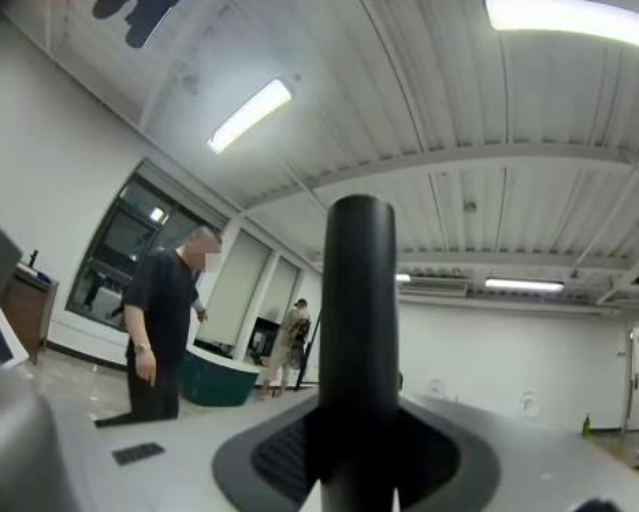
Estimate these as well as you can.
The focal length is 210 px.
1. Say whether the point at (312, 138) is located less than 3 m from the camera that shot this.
yes
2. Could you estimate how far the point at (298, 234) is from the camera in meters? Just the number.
4.1
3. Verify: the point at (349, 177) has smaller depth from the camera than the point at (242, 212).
yes
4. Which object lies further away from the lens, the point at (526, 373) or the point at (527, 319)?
point at (527, 319)
